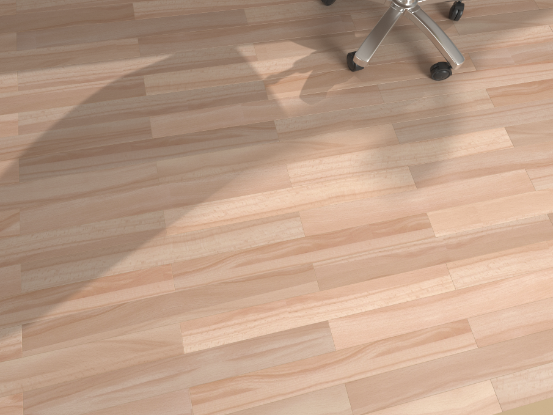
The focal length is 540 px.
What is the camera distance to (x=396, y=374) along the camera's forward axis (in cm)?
159

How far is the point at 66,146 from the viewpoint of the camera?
5.66 feet

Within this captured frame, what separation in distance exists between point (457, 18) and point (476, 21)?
0.36 ft

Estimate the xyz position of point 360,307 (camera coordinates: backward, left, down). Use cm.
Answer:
(-164, -25, 29)

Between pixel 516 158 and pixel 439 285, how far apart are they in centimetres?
57

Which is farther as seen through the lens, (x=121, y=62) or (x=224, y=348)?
(x=121, y=62)

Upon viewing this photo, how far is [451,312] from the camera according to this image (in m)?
1.67

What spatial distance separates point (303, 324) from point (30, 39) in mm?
1356

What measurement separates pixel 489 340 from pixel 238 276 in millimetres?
767

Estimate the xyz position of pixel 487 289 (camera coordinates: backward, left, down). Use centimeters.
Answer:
(-171, -65, 25)

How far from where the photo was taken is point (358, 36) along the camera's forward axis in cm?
202

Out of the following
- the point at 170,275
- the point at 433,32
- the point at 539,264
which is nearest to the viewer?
the point at 170,275

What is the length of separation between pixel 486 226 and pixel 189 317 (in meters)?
0.99

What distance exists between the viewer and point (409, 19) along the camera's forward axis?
1.93 meters

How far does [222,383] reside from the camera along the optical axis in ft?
5.01

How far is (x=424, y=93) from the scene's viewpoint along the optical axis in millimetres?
1959

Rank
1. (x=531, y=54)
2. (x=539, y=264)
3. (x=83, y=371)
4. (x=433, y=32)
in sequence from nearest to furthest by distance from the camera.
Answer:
(x=83, y=371)
(x=539, y=264)
(x=433, y=32)
(x=531, y=54)

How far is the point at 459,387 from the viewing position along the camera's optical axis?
5.22ft

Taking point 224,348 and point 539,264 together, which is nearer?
point 224,348

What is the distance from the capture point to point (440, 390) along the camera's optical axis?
5.19 feet

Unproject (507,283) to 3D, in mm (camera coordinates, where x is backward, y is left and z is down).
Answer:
(-1722, -721, 233)

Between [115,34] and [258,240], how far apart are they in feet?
3.05

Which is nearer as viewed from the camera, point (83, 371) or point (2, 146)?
point (83, 371)
